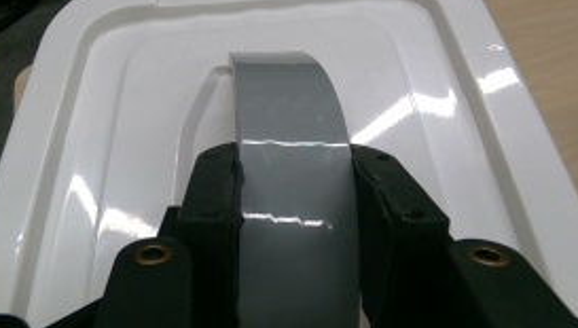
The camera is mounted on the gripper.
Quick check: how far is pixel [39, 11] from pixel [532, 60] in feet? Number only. 5.1
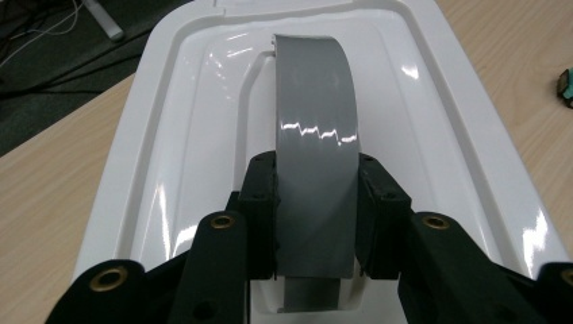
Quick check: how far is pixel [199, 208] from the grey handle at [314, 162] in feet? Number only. 0.4
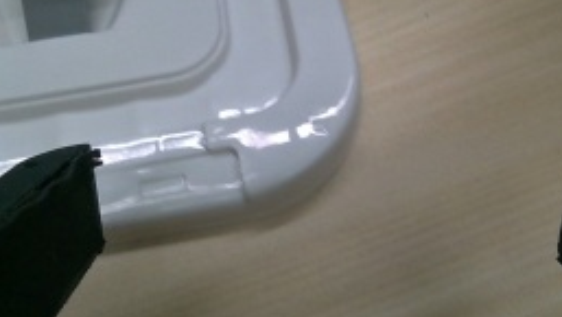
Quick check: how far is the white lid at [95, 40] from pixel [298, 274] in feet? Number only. 0.3
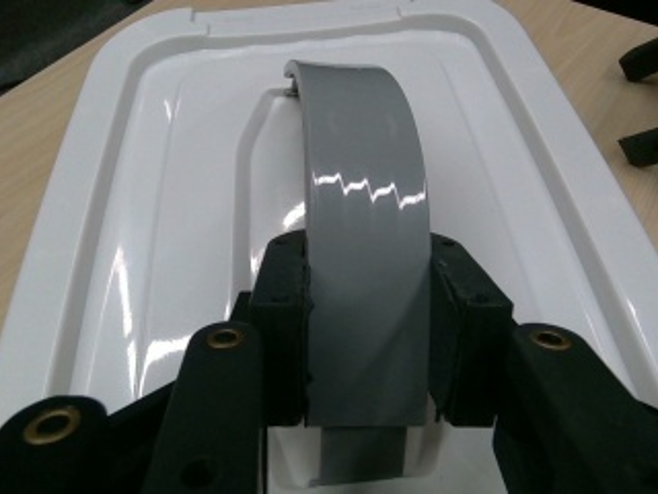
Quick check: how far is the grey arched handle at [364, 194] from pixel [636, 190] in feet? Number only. 0.9
